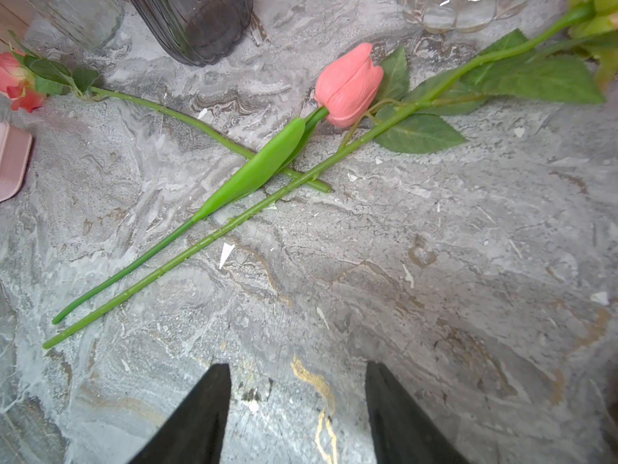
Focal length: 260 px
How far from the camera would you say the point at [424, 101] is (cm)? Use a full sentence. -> In this image, the depth of the point at [424, 101] is roughly 16.1cm.
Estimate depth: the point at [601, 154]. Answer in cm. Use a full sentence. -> Looking through the camera, the point at [601, 154] is about 14.0cm away.
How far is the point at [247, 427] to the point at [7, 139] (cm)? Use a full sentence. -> The real-world distance between the point at [247, 427] and the point at [7, 139] is approximately 42.6cm.
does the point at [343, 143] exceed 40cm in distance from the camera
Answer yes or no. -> No.
